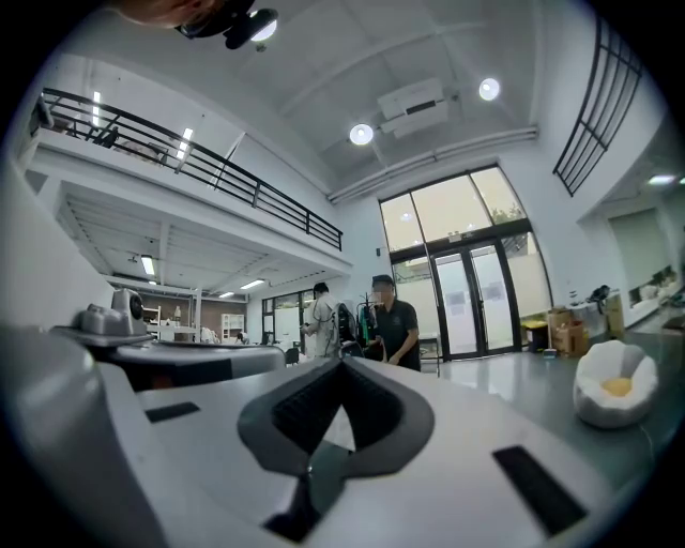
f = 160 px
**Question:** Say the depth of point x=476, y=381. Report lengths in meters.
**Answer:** 1.808

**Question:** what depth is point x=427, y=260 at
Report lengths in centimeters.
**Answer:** 361.6

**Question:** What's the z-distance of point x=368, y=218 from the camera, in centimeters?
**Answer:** 427.5

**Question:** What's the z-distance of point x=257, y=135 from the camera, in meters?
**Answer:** 2.569

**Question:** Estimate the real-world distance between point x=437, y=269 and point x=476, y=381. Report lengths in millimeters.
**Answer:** 2474

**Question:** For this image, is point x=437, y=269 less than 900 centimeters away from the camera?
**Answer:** yes

